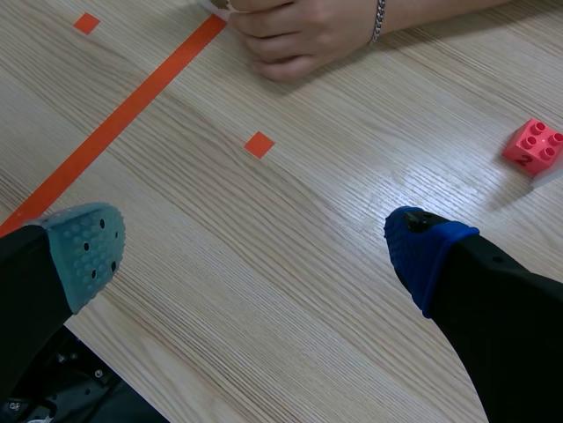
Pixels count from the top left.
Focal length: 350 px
If I'm looking through this camera, how far away is the spot at x=259, y=398, in millimetres? Roughly is fine. Answer: 242
If I'm looking through this camera, how far away is the spot at x=237, y=404, in millimetres? Roughly is fine. Answer: 241
If I'm looking through this camera, how far away is the red brick at x=536, y=145, in millimetres? Roughly is fine. Answer: 278
If I'm looking through this camera, how far away is the spot at x=474, y=335, in millimetres? Roughly is fine. Answer: 79
If I'm looking through this camera, how far away is the spot at x=147, y=58, in millimetres? Roughly is fine. Answer: 320
If I'm looking through this camera, how far away is the spot at x=87, y=47, in millimetres? Roughly is fine. Answer: 323
How far apart are the red brick at x=536, y=145 and the spot at x=259, y=398 in real space, point to point, in millimetres? Roughly is fine. Answer: 293
Please tell me the depth of the spot at x=54, y=298 as seen from the camera. (Unit: millimetres) Roughly is fine. Answer: 84
